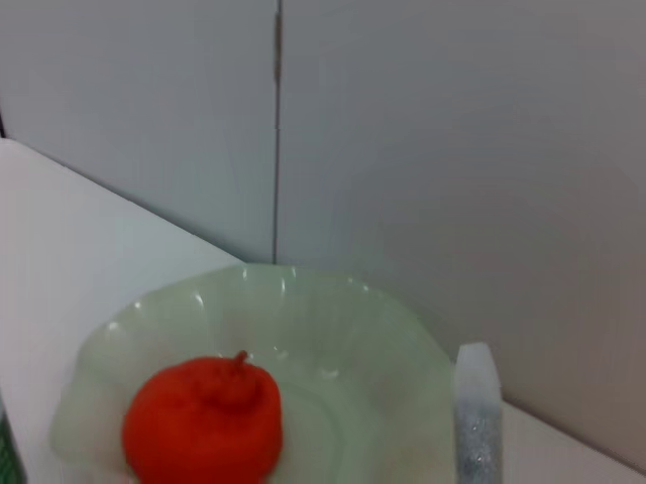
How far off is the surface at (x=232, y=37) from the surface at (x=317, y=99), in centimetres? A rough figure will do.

Roughly 8 cm in a straight line.

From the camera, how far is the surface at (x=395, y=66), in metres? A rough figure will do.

0.36 m from the camera.

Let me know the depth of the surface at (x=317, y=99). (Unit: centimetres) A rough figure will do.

Its depth is about 41 cm.

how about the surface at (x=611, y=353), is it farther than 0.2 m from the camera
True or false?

true

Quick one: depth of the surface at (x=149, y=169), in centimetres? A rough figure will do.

Depth: 56 cm.

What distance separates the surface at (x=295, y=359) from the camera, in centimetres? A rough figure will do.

That's 42 cm.

